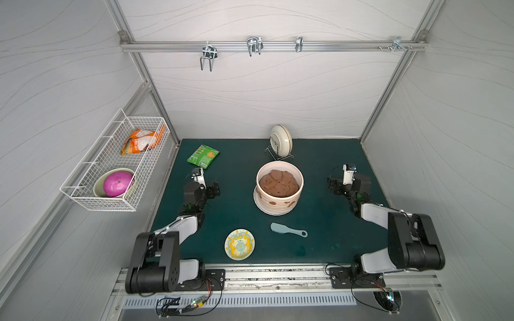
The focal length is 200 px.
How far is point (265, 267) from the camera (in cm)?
77.9
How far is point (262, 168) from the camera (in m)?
0.883
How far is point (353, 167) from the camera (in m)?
0.816
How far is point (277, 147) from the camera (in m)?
1.039
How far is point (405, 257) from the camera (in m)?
0.441
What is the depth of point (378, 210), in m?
0.588
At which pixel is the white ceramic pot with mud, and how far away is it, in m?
(279, 188), 0.890 m
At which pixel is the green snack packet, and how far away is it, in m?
(203, 156), 1.115 m
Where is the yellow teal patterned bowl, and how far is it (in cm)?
(239, 243), 83.1 cm
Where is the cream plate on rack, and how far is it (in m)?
(281, 142), 1.012 m
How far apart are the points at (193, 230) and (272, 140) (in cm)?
61.8
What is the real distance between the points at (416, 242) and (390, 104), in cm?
79.4
